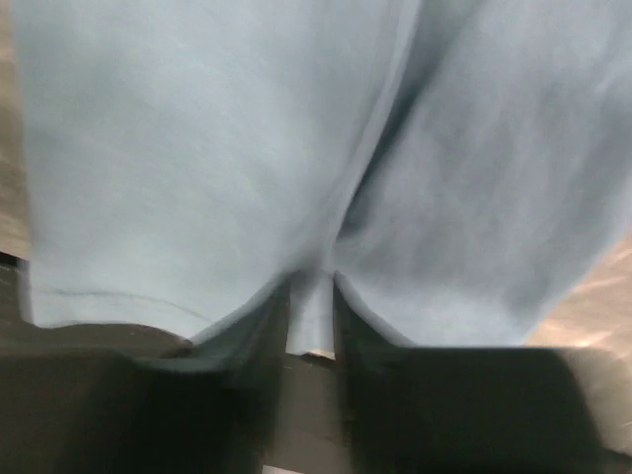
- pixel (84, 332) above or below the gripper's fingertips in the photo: below
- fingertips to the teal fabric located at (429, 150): 2.8 in
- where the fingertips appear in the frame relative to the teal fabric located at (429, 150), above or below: below
